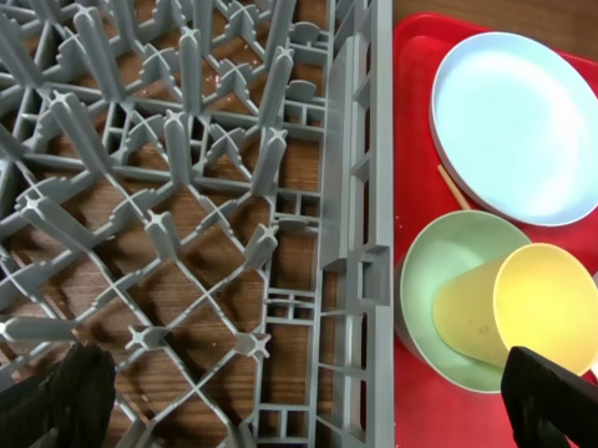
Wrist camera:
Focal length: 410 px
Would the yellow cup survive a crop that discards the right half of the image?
no
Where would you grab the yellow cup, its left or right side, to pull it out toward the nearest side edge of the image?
right
